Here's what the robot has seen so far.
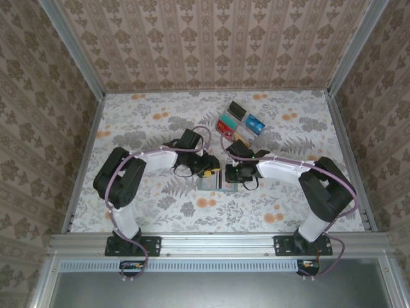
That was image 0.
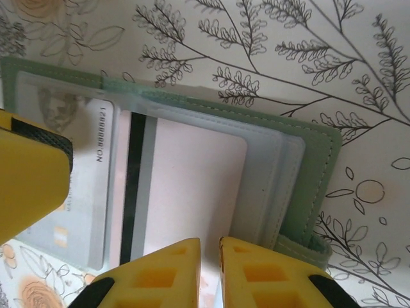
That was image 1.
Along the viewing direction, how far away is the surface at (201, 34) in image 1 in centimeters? Approx. 9.7cm
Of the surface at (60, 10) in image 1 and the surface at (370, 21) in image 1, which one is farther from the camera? The surface at (60, 10) in image 1
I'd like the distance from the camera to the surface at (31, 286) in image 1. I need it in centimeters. Approx. 16.4cm
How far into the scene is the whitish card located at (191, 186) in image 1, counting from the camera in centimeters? Approx. 9.6cm
